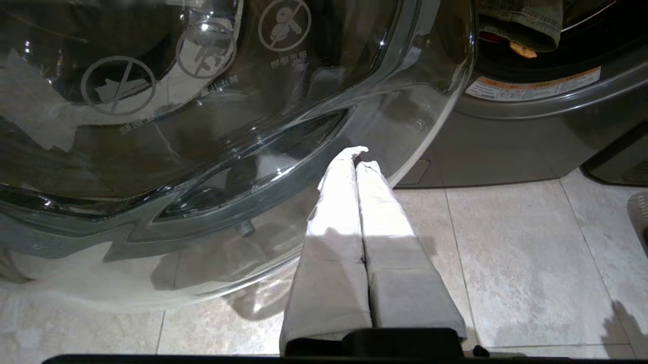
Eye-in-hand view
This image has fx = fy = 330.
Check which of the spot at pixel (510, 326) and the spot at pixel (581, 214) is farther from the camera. The spot at pixel (581, 214)
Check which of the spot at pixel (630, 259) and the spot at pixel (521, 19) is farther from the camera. The spot at pixel (630, 259)
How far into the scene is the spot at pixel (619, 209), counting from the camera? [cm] Roughly 86.8 cm
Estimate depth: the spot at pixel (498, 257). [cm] Roughly 79.7 cm
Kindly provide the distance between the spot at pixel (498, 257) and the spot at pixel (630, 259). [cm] Roughly 33.5 cm
